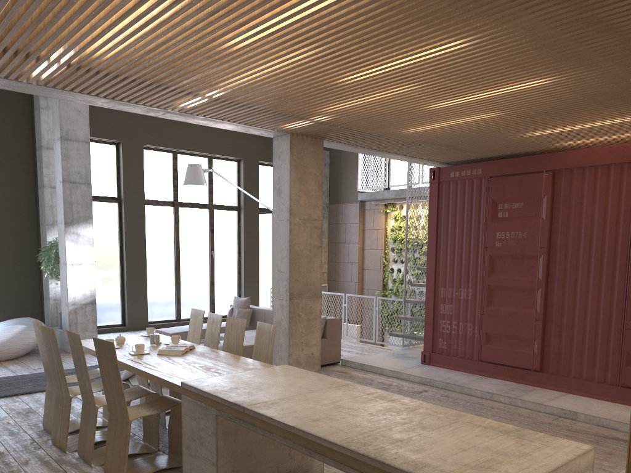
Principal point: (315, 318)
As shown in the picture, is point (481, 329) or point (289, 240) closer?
point (289, 240)

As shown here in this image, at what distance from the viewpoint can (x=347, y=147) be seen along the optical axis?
7075mm

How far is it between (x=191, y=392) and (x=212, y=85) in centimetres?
252

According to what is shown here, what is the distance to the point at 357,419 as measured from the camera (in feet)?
10.6

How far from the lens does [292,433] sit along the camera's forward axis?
309 centimetres

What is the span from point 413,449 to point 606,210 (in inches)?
206

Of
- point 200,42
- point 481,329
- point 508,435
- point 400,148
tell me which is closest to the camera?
point 508,435

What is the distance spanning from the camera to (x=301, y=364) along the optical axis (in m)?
6.73

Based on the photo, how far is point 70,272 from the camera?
9670mm

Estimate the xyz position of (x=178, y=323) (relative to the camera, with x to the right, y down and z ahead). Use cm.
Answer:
(-339, 14, 1336)

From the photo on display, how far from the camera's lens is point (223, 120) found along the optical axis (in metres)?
5.68

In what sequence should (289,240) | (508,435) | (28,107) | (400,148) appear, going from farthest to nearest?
(28,107), (400,148), (289,240), (508,435)

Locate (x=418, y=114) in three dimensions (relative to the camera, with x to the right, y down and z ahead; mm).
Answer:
(1017, -2019, 5354)

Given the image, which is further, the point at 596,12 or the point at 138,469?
the point at 138,469

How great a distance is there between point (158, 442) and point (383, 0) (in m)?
4.09

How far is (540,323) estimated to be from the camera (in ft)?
23.7

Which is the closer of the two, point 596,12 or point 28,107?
point 596,12

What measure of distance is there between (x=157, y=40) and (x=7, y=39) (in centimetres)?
99

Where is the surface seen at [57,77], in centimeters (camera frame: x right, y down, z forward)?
(-205, -192, 430)

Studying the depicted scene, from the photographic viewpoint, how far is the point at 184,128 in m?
13.0

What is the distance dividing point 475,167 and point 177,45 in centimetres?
530

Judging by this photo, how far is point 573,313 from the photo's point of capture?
22.7ft

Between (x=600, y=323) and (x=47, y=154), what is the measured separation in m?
9.86
